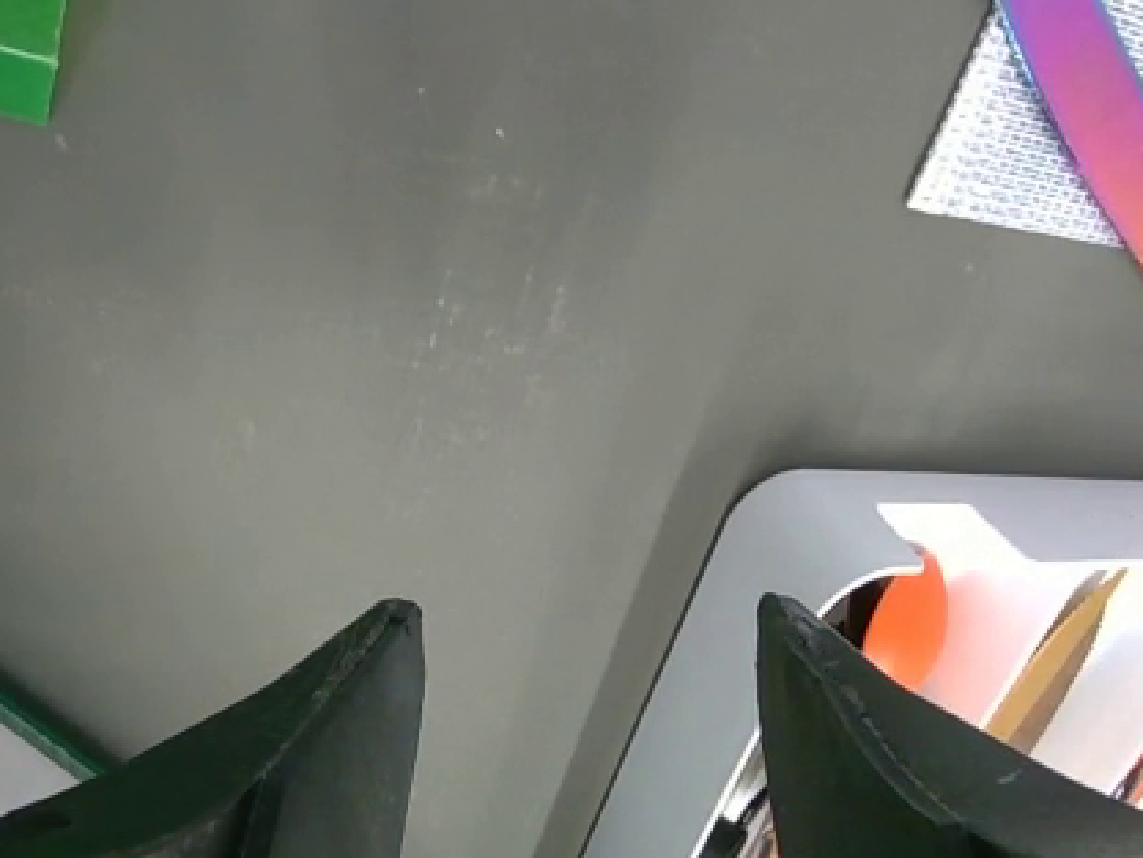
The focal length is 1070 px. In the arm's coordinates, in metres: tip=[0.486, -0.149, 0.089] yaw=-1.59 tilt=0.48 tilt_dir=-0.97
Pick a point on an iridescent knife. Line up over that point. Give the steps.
Iridescent knife: at (1073, 56)
Going straight down, the gripper lands at: (448, 402)
Gap right in the image ~ 0.125 m
Gap up in the image ~ 0.051 m
Image right, in the arm's axes = (cos(yaw), sin(yaw)) = (cos(-1.59), sin(-1.59)) = (-0.019, -1.000)
Image up, in the arm's axes = (-sin(yaw), cos(yaw)) = (1.000, -0.019)
Move = gap right * image right + gap up * image up = 0.125 * (-0.019, -1.000) + 0.051 * (1.000, -0.019) = (0.049, -0.126) m
Goal = tip + move = (0.486, -0.149) + (0.049, -0.126) = (0.535, -0.275) m
Distance to move = sqrt(0.049**2 + (-0.126)**2) = 0.135 m
Lined up already (within 0.02 m)? 0.135 >= 0.02, so no
